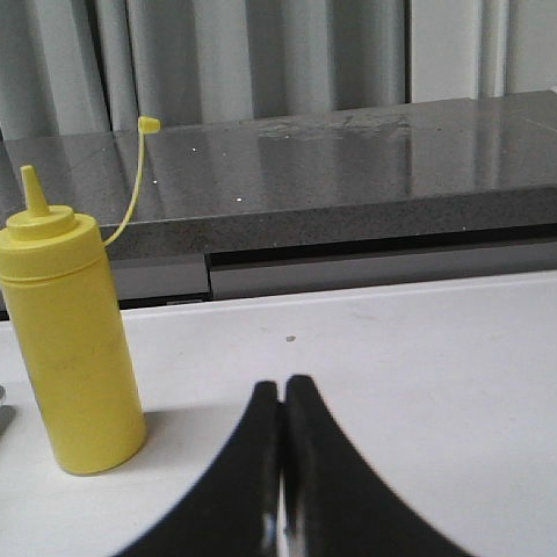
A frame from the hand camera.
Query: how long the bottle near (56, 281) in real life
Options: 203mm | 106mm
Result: 203mm
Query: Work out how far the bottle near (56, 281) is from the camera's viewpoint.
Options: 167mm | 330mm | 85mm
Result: 330mm
